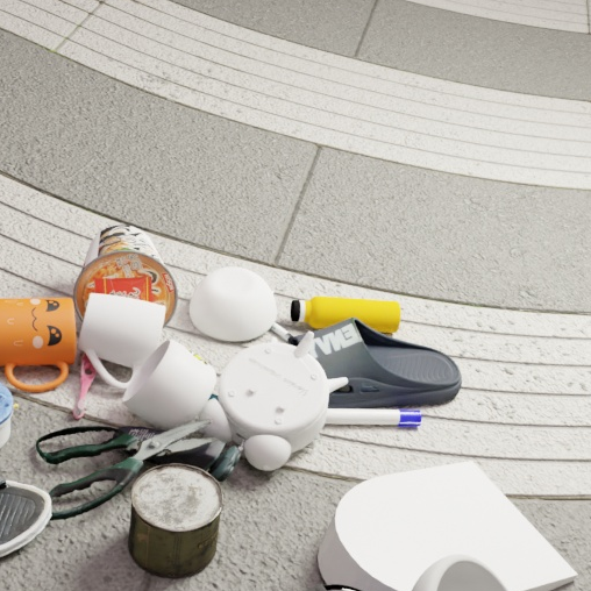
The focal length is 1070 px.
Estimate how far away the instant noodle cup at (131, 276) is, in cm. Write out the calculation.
Edges: (73, 292), (177, 293)
Actual span ≈ 13.0 cm
Apparent span = √((177 - 73)² + (293 - 292)²) = 104 px
Distance from the camera = focal length × actual span / apparent span = 1070 × 13.0 / 104 = 133.8 cm
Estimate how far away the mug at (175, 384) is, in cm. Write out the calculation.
Edges: (193, 354), (145, 421)
Actual span ≈ 9.4 cm
Apparent span = √((193 - 145)² + (421 - 354)²) = 82 px
Distance from the camera = focal length × actual span / apparent span = 1070 × 9.4 / 82 = 122.7 cm
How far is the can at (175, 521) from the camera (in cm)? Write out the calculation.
Edges: (174, 463), (174, 579)
Actual span ≈ 11.5 cm
Apparent span = 579 - 463 = 116 px
Distance from the camera = focal length × actual span / apparent span = 1070 × 11.5 / 116 = 106.1 cm
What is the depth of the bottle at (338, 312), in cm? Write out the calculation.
Edges: (290, 310), (400, 317)
Actual span ≈ 14.8 cm
Apparent span = √((400 - 290)² + (317 - 310)²) = 110 px
Distance from the camera = focal length × actual span / apparent span = 1070 × 14.8 / 110 = 144.0 cm
